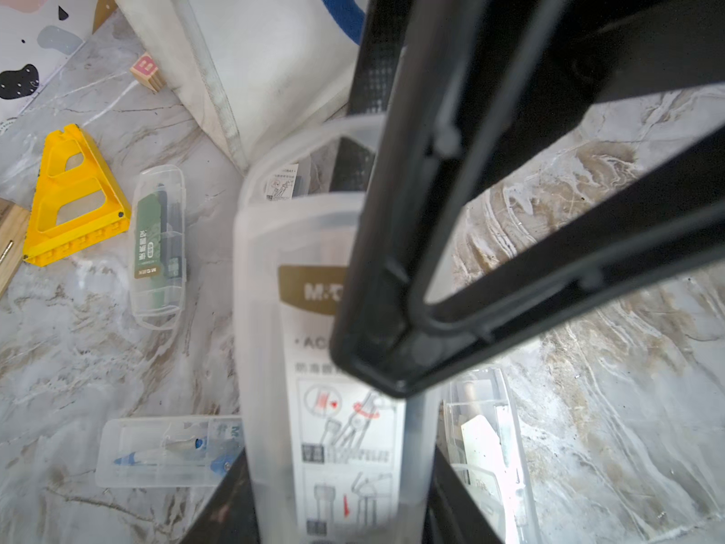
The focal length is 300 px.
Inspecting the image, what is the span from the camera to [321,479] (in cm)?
6.5

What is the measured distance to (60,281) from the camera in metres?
0.255

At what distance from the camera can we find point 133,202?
0.260m

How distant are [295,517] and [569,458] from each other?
8.34 inches

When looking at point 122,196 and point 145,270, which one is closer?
point 145,270

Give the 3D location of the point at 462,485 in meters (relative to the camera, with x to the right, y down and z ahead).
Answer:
(0.024, 0.048, 0.073)

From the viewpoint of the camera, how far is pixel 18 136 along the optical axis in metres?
0.309

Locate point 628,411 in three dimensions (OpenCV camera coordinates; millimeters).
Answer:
(178, 88, 213)

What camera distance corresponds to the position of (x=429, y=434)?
0.064 meters

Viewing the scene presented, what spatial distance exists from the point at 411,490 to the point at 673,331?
266 millimetres

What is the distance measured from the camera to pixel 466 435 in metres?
0.193

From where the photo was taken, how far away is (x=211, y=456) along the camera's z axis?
0.205 metres

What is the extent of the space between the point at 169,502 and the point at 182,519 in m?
0.014

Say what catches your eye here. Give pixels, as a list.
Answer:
- small wooden letter block (145, 70)

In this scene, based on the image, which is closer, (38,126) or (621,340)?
(621,340)

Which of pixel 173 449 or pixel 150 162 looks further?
pixel 150 162

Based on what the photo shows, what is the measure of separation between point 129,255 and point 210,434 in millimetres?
154

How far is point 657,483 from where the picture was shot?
0.200m
